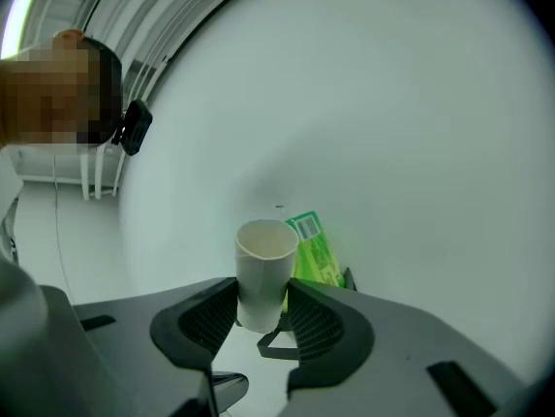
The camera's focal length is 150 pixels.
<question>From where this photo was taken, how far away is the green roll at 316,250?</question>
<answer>0.148 m</answer>
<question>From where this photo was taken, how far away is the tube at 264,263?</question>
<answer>0.090 m</answer>
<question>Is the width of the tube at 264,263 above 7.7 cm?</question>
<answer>nope</answer>
